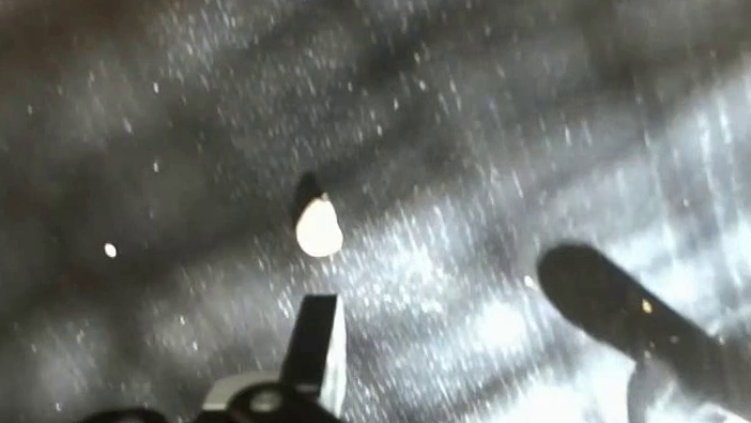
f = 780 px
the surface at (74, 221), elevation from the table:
0 cm
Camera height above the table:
19 cm
